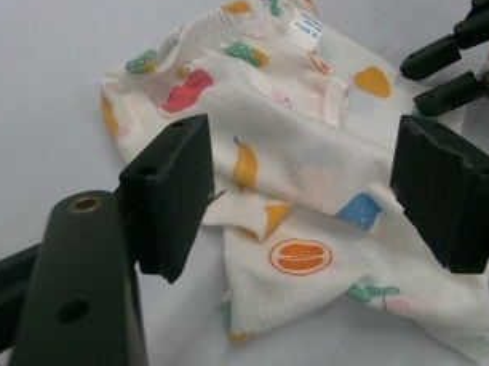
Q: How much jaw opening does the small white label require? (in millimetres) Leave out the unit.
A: 20
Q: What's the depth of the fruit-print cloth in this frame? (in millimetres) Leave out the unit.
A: 205
